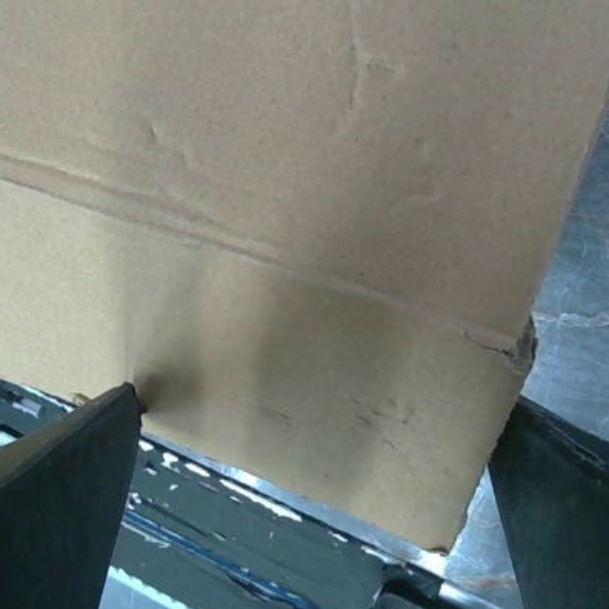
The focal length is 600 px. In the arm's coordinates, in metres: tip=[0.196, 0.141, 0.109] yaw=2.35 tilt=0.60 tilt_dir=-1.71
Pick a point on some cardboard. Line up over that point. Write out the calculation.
Cardboard: pixel (262, 193)
Going straight down, the gripper lands at: (307, 401)
Offset right in the picture ≈ -0.004 m
Offset up in the picture ≈ 0.054 m
Picture right, in the arm's axes = (cos(yaw), sin(yaw)) = (cos(2.35), sin(2.35)) = (-0.703, 0.711)
Picture up, in the arm's axes = (-sin(yaw), cos(yaw)) = (-0.711, -0.703)
Move = offset right · picture right + offset up · picture up = -0.004 · (-0.703, 0.711) + 0.054 · (-0.711, -0.703) = (-0.036, -0.041) m
Goal = tip + move = (0.196, 0.141) + (-0.036, -0.041) = (0.160, 0.100) m
Length of the move = √((-0.036)² + (-0.041)²) = 0.055 m
Lined up already (within 0.02 m)? 0.055 ≥ 0.02, so no
